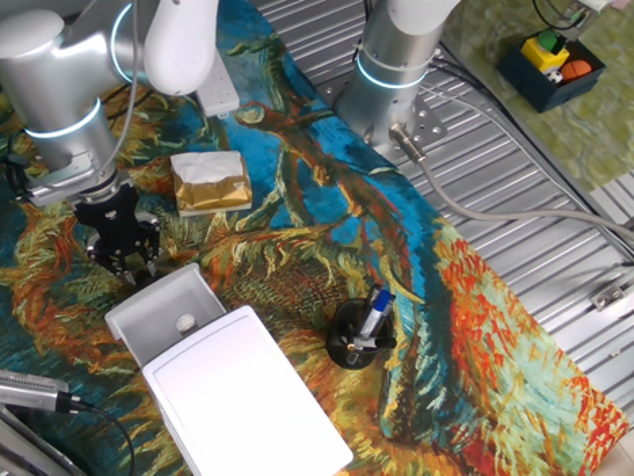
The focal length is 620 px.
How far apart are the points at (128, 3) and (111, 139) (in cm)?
17.6
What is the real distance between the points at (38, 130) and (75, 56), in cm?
10.5
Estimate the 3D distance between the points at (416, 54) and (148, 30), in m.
0.514
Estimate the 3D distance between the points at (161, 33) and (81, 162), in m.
0.206
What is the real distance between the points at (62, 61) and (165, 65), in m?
0.122
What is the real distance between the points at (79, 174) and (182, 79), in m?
0.196
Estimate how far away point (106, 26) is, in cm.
71.9
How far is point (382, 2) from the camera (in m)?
0.969
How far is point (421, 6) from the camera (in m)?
0.918
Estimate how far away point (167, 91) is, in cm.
71.7
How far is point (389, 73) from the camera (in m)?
1.054
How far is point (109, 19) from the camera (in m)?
0.719
